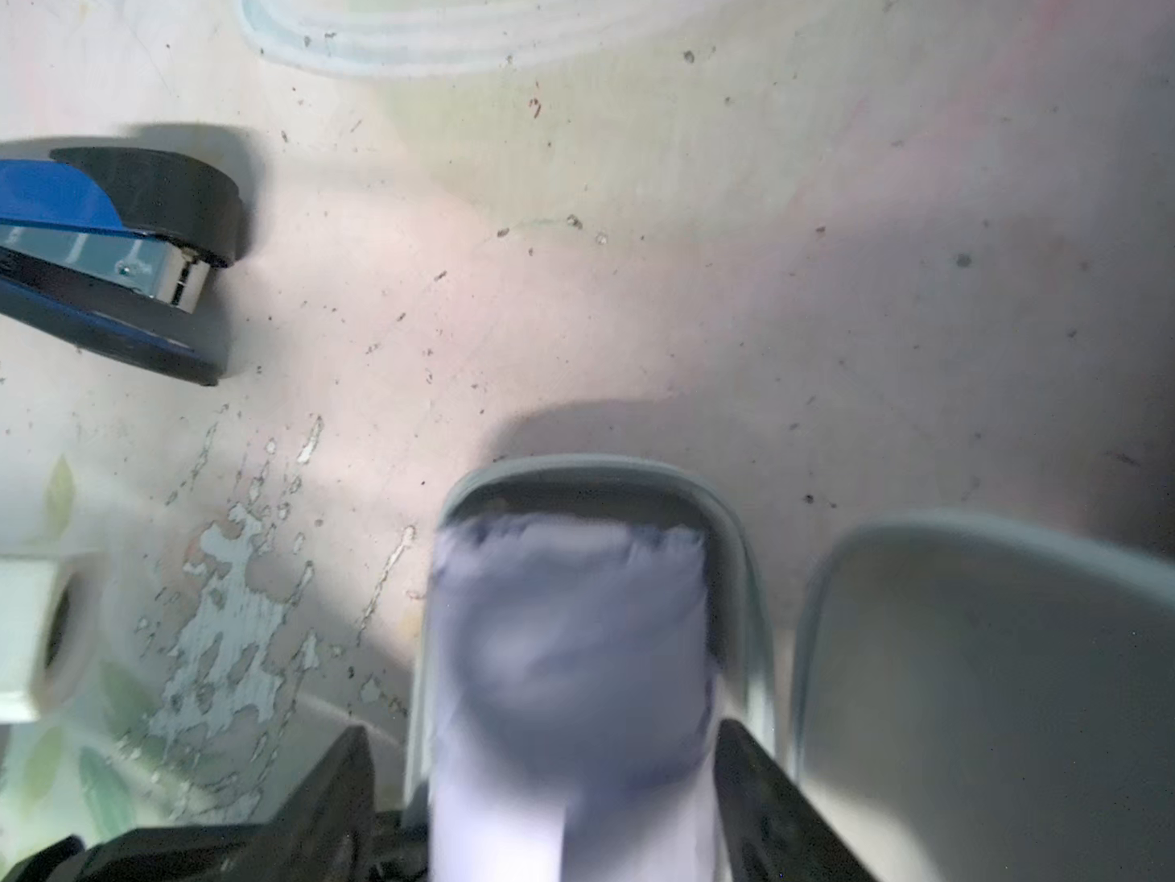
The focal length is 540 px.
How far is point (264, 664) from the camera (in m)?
0.186
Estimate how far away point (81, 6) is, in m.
0.214
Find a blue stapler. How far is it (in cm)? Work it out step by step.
Pixel: (85, 241)
Edges: (26, 323), (81, 147)
Span in pixels = sqrt((81 - 26)^2 + (323 - 147)^2) = 184 px
Physical span: about 5.5 cm
Depth = focal length * physical span / span in pixels = 540 * 5.5 / 184 = 16.1 cm
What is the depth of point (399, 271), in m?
0.170
